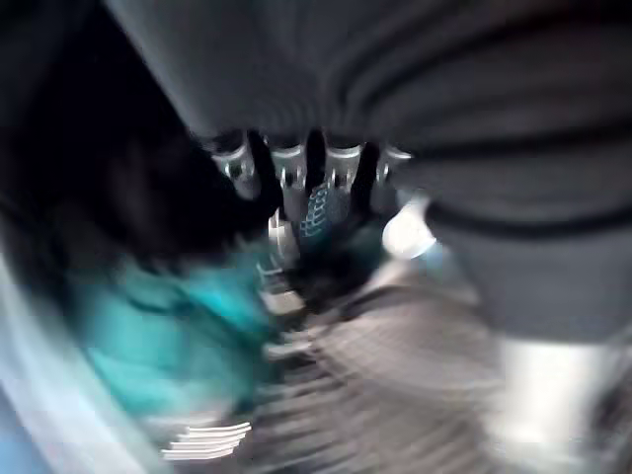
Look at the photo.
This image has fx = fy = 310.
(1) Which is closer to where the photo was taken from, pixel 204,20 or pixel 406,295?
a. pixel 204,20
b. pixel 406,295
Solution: a
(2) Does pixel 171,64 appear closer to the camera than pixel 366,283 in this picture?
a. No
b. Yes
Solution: b
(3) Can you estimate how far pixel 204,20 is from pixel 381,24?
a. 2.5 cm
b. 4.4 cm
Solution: a
